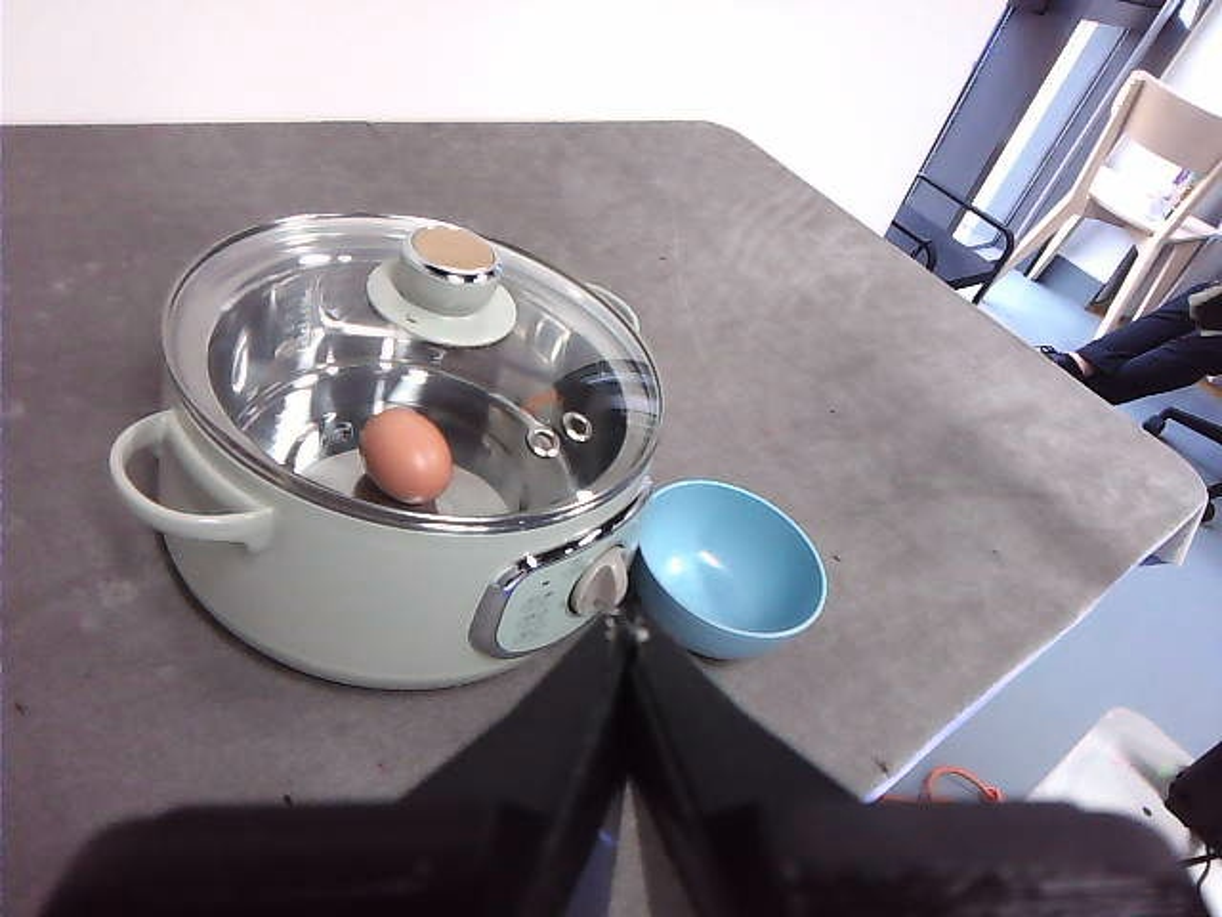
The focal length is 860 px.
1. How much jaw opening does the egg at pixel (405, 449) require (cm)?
5.4
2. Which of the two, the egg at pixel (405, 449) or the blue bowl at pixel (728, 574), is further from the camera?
blue bowl
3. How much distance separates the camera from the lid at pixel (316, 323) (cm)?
47.2
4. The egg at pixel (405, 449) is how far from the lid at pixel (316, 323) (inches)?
3.6
